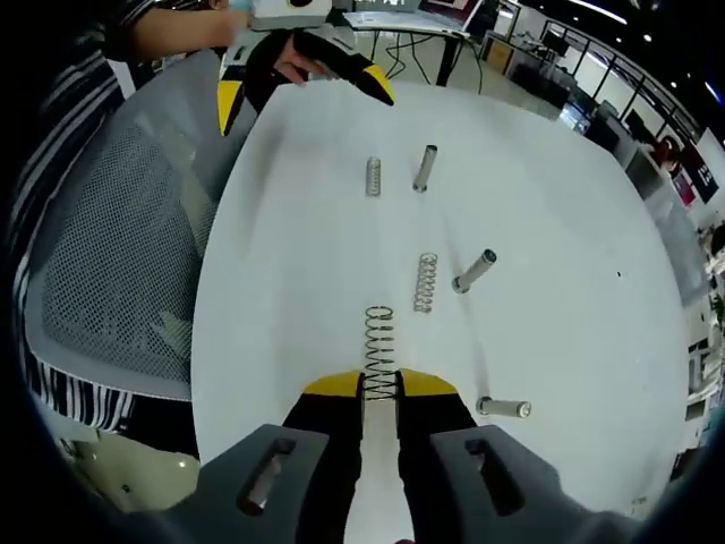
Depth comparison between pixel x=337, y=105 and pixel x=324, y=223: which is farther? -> pixel x=337, y=105
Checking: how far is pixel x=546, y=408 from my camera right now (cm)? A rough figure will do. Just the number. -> 16
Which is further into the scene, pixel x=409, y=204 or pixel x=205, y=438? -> pixel x=409, y=204
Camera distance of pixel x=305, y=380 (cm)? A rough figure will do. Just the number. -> 16
